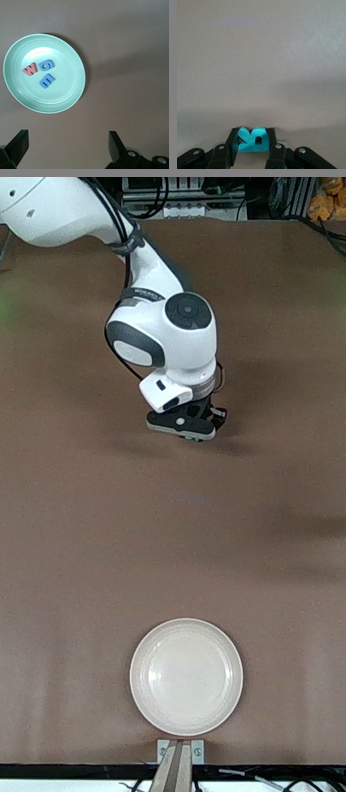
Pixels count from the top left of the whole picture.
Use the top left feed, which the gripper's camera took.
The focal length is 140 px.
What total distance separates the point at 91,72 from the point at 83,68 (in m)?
0.035

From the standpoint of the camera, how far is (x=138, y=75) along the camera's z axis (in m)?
0.340

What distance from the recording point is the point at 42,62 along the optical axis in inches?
12.72

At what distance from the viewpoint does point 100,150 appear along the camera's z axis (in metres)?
0.437

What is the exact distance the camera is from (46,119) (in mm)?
398

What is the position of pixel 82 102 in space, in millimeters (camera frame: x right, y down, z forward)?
(-6, 49, 373)

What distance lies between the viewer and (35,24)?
30.2 cm

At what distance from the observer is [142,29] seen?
0.990ft

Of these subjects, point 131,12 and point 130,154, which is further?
point 131,12

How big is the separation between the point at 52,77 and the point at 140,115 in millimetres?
259

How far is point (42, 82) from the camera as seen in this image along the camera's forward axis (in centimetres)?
34.2

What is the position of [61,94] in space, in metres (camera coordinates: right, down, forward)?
(-0.062, 0.027, 0.357)

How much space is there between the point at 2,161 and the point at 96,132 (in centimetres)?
34.7

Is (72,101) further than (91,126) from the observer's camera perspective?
No

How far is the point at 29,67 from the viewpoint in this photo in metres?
0.330

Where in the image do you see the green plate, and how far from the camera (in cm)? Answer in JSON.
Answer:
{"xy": [78, 75], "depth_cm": 33.0}

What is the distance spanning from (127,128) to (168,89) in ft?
0.501

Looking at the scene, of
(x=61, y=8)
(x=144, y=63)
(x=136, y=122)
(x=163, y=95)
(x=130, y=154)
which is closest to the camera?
(x=130, y=154)
